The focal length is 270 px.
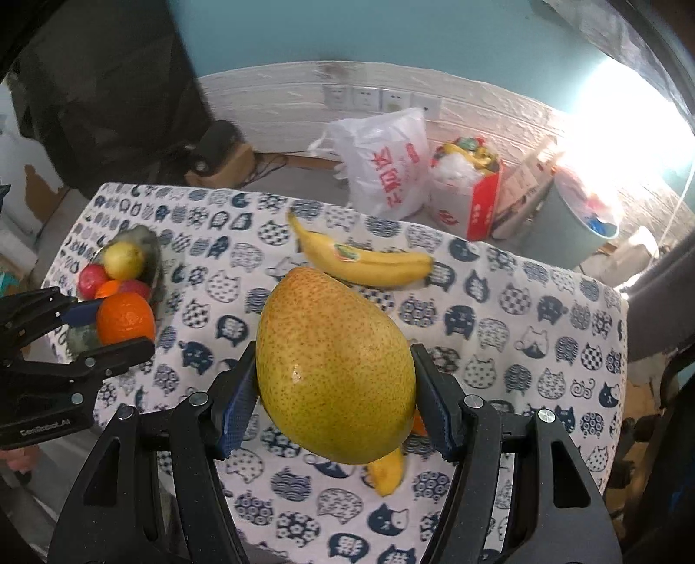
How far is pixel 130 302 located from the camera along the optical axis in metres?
0.14

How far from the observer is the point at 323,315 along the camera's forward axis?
0.08m

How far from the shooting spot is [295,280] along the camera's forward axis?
0.10m

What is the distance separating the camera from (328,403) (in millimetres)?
76

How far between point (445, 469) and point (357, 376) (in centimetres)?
23.0

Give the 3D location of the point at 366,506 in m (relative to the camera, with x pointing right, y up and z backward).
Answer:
(0.029, -0.216, -0.188)

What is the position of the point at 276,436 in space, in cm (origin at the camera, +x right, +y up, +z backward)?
(-6.1, -15.9, -23.4)

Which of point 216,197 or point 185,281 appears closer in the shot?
point 185,281

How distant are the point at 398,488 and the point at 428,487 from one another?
0.03 metres

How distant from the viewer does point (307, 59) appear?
57.0 centimetres

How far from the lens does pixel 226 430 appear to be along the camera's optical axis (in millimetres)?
65

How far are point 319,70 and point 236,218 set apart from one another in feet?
1.92

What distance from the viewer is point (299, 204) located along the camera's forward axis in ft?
1.11

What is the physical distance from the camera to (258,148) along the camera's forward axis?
3.129ft

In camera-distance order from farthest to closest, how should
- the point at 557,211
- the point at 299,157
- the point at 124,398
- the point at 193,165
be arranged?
the point at 299,157 → the point at 193,165 → the point at 557,211 → the point at 124,398

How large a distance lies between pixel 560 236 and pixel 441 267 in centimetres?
52.1

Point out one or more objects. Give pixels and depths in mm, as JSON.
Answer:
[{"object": "yellow-green pear", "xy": [335, 365], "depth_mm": 77}]

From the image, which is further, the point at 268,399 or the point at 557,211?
the point at 557,211
